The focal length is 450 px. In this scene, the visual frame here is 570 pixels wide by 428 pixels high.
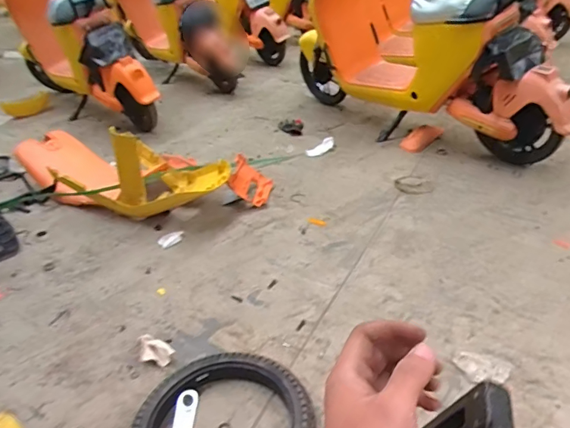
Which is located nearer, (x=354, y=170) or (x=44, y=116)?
(x=354, y=170)

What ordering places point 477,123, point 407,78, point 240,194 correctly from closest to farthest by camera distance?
point 240,194 < point 477,123 < point 407,78

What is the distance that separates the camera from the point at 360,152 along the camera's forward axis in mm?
2080

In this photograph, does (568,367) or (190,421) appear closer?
(190,421)

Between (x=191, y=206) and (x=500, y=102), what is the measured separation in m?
1.236

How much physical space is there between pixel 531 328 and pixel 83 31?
2.089m

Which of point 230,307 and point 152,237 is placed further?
point 152,237

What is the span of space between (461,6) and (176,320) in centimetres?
145.8

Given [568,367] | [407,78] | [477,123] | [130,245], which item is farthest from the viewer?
[407,78]

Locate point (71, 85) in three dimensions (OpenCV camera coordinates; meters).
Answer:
(-1.194, -0.718, 2.527)

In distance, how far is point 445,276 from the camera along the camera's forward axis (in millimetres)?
1326

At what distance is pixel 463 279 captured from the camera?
4.313 feet

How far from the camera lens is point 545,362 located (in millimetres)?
1047

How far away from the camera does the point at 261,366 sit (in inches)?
40.55

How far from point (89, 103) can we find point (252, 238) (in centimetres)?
147.5

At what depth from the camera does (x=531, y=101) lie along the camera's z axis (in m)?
1.668

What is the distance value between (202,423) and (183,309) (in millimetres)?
359

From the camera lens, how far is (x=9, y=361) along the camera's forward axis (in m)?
1.088

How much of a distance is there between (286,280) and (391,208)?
0.545 meters

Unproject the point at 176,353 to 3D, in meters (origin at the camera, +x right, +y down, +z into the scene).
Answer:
(-0.270, 0.346, 1.111)

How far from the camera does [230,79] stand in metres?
2.683

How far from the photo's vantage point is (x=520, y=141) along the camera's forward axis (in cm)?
184.9

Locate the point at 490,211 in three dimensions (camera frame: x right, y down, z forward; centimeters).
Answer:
(72.6, -0.9, 160.0)
